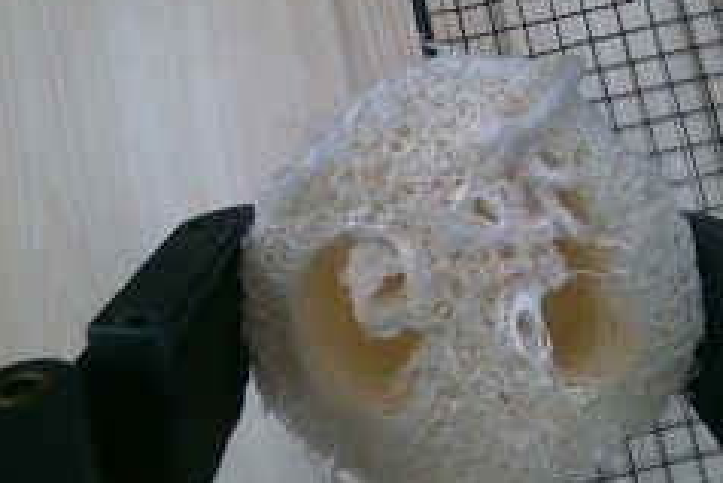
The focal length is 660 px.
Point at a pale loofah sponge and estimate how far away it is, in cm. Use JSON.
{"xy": [472, 314], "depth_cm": 7.2}
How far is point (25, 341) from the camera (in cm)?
28.1
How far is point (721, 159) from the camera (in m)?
0.26
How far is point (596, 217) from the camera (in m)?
0.07
